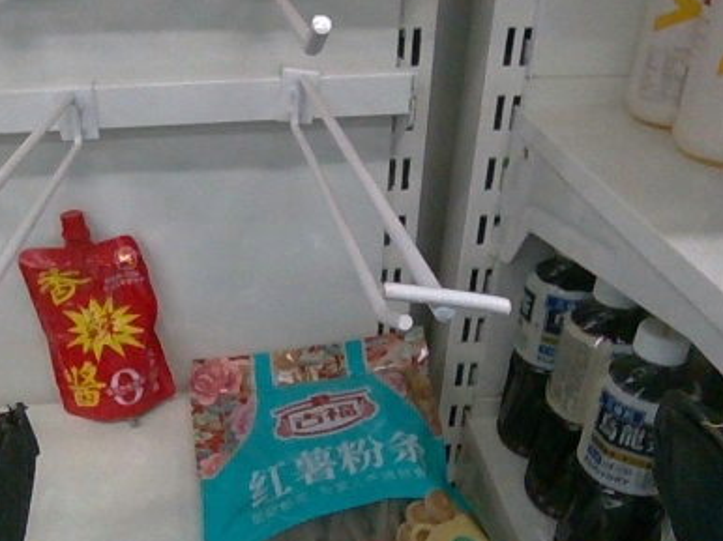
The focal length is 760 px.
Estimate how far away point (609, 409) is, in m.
0.47
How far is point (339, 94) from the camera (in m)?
0.51
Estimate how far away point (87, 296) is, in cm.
58.0
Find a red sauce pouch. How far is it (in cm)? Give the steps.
Pixel: (94, 300)
Opposite edges: (44, 332), (155, 297)
Apparent size = √((155 - 44)² + (332 - 297)²) = 116 px
Physical size ≈ 9.0 cm
Depth = focal length × physical size / apparent size = 760 × 9.0 / 116 = 59.0 cm
